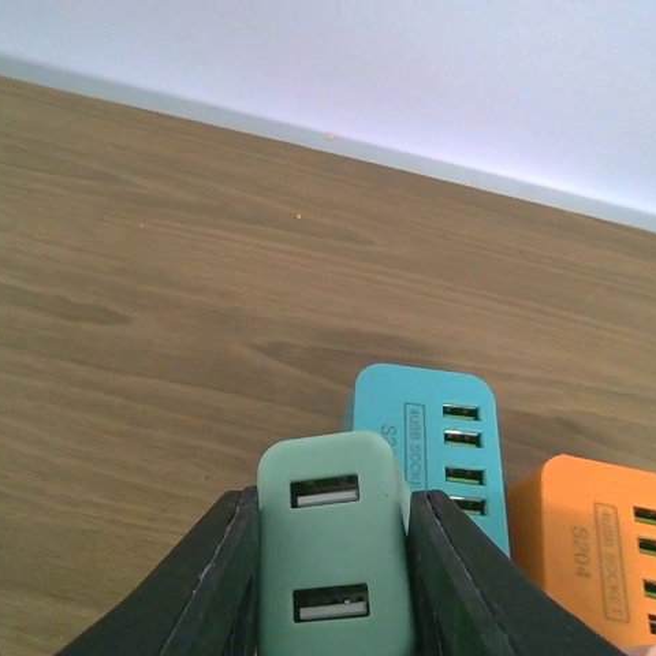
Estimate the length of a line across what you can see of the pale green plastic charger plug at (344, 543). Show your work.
Physical size ≈ 2.4 cm
Edges: (260, 543), (405, 543)
Size in pixels = 405 - 260 = 145 px
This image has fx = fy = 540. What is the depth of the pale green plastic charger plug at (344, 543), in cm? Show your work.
Distance = focal length × physical size / size in pixels = 540 × 2.4 / 145 = 8.9 cm
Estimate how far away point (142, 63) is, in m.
0.300
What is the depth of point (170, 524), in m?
0.178
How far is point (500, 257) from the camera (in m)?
0.262
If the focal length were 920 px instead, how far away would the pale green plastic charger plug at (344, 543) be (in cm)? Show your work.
Distance = focal length × physical size / size in pixels = 920 × 2.4 / 145 = 15.2 cm
